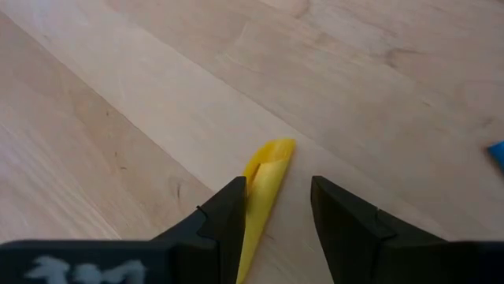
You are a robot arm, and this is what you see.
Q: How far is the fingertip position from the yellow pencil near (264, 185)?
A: 0.006 m.
